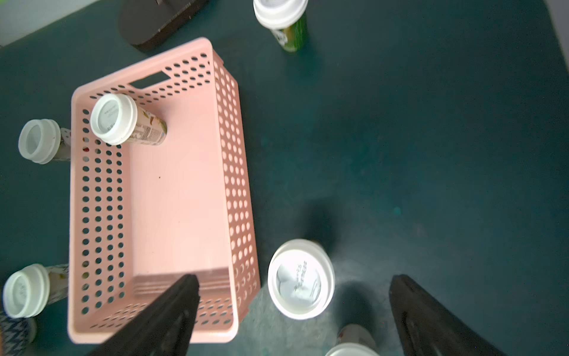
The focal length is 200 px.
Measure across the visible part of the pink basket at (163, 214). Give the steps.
True span ~ 26.2 cm
Opposite edges: (70, 191), (249, 190)
Span in pixels = sqrt((249 - 70)**2 + (191 - 190)**2) = 179 px
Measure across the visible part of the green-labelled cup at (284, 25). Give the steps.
True span ~ 6.2 cm
Opposite edges: (263, 25), (306, 25)
Span in pixels = 306 - 263 = 43 px
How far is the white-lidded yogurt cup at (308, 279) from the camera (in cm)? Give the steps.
True span ~ 6.9 cm
Opposite edges: (268, 279), (334, 279)
Span in pixels = 334 - 268 = 66 px
Distance from the camera = focal length * true span / span in pixels = 200 * 6.9 / 66 = 20.9 cm
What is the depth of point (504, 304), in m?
0.221
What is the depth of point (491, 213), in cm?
23.4
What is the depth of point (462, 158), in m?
0.248
